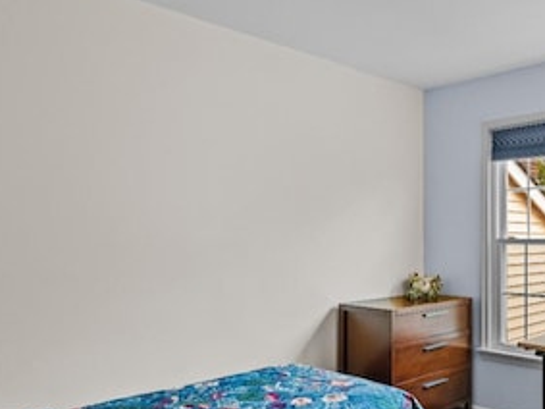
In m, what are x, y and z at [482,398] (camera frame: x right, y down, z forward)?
(1.50, 1.39, 3.87)

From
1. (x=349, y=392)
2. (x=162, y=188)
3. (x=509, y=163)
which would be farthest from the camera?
(x=509, y=163)

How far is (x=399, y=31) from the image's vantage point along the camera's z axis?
3273 mm

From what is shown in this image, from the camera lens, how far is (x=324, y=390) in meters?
2.75

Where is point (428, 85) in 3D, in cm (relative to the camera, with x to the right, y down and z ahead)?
(121, -91, 434)

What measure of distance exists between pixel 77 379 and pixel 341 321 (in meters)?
1.66

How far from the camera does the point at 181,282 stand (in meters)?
3.24

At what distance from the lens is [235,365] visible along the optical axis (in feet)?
11.1

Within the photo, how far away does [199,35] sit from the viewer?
336cm

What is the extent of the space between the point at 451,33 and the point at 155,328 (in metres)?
2.30

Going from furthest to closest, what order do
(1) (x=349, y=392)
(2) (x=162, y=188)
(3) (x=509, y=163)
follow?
(3) (x=509, y=163) > (2) (x=162, y=188) > (1) (x=349, y=392)

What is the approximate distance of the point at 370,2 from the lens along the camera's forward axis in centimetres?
293

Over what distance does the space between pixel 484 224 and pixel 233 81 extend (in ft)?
6.40

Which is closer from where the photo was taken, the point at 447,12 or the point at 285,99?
the point at 447,12

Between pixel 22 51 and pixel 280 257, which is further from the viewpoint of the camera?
pixel 280 257

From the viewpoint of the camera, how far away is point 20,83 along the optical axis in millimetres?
2849

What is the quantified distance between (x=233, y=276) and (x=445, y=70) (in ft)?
6.63

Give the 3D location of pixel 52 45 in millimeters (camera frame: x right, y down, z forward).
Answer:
(-958, -712, 2934)

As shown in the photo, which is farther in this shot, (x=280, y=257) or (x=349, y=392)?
(x=280, y=257)

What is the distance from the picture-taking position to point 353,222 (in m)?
3.98

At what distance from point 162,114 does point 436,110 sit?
2152 mm

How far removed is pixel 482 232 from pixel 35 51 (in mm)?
2862

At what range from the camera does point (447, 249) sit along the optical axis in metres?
4.18
